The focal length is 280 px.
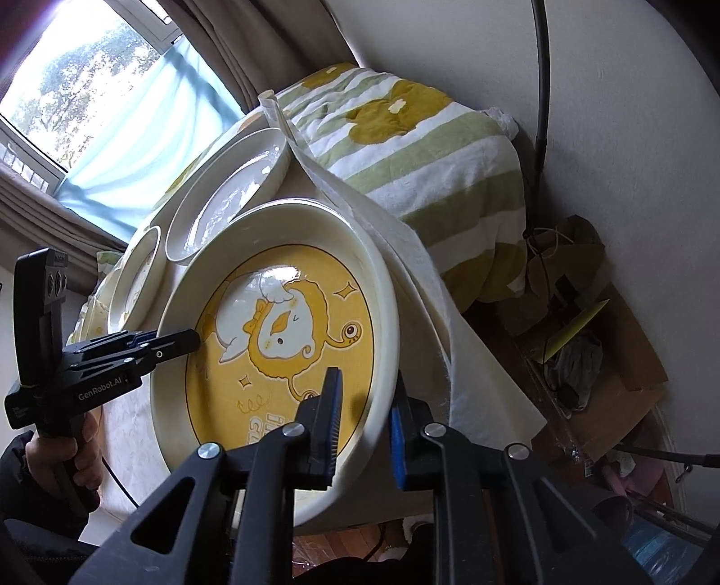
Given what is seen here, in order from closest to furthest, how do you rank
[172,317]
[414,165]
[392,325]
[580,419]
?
1. [392,325]
2. [172,317]
3. [414,165]
4. [580,419]

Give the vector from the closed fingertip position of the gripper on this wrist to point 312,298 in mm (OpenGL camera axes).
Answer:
(-30, 41, -32)

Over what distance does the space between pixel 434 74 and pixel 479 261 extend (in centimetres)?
64.3

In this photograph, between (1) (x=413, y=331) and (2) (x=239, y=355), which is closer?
(1) (x=413, y=331)

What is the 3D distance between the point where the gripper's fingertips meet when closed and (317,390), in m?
0.026

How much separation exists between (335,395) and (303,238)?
108 mm

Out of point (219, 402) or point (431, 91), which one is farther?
point (431, 91)

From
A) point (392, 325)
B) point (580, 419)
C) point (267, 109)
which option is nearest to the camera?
point (392, 325)

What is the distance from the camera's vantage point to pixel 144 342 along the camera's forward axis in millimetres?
161

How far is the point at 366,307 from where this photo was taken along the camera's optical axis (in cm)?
14.3

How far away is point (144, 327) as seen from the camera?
27.0 centimetres

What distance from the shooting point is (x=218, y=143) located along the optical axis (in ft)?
2.835

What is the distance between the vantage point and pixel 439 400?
119 mm

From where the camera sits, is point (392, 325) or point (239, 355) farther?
point (239, 355)

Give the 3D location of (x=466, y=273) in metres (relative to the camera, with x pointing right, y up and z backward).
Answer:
(0.211, 0.067, -0.527)

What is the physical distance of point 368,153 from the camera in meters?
0.489

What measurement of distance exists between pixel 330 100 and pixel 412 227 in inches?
22.71

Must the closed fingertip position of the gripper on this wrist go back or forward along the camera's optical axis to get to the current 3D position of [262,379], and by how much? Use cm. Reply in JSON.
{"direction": "forward", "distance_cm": 2.6}

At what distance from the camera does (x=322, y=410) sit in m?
0.091

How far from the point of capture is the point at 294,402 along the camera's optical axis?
0.461 ft

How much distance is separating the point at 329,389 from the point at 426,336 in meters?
0.052

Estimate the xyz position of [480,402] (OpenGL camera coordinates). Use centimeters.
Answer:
(5.1, -4.1, -10.6)

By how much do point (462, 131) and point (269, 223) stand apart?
432 millimetres

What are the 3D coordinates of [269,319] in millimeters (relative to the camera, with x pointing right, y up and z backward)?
(-58, -8, -169)

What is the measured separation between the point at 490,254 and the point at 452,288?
0.107 metres

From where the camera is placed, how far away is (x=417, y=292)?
13.3cm

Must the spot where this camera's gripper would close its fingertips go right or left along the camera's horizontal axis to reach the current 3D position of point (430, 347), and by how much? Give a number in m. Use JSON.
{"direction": "right", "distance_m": 0.031}
